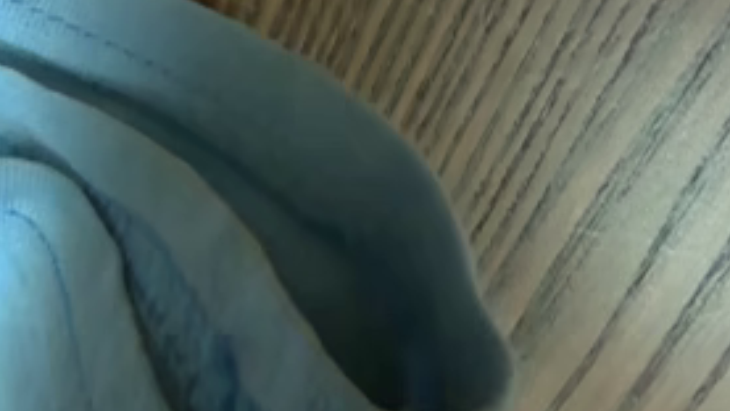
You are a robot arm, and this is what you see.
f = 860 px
[request] Can you tell how far the point at 720,180 is from the camera?
Options: 13.4 cm | 8.2 cm | 5.0 cm | 22.0 cm
[reply] 13.4 cm
[request] Give the depth of the point at 88,317 relative to the camera.
Options: 11.8 cm | 21.2 cm
[reply] 11.8 cm
[request] I'd like the distance from the camera to the point at 122,288.
Options: 11.8 cm | 25.9 cm
[reply] 11.8 cm
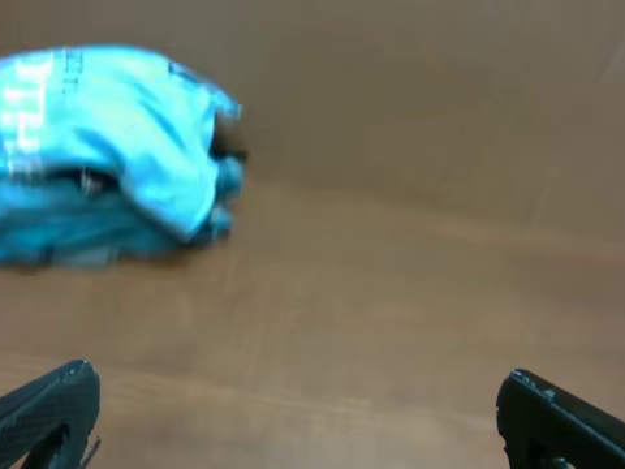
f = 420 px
[request] Can you tell how far the point at 317,366 is from the camera?
Options: 85.2 cm | 52.8 cm | 20.2 cm | 32.7 cm
[reply] 32.7 cm
[request] Give the depth of the point at 78,87 relative to the camera.
Options: 65.6 cm | 35.0 cm | 18.7 cm
[reply] 35.0 cm
[request] I'd like the distance from the camera to the point at 180,177.
Options: 55.8 cm | 36.0 cm
[reply] 36.0 cm
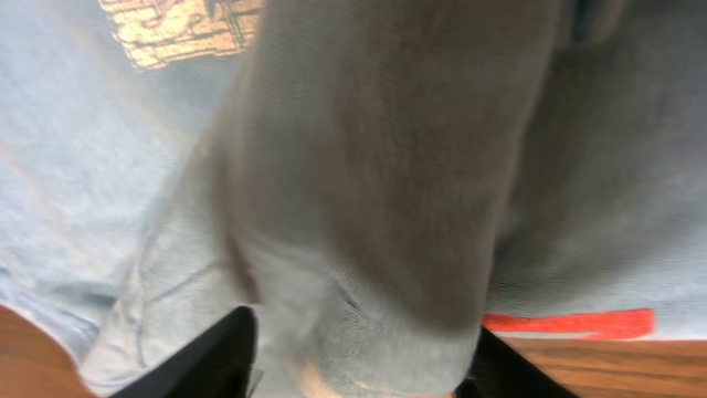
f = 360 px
[request] Can you tell how far the point at 310,237 is from the camera?
Options: 3.7 cm | 7.7 cm
[reply] 7.7 cm
[request] Give the depth of the point at 357,292 relative to the camera.
Options: 13.1 cm | 7.5 cm
[reply] 7.5 cm
[request] I'd like the distance from the camera to the point at 165,83.
Options: 8.6 cm | 5.0 cm | 14.7 cm | 25.2 cm
[reply] 8.6 cm
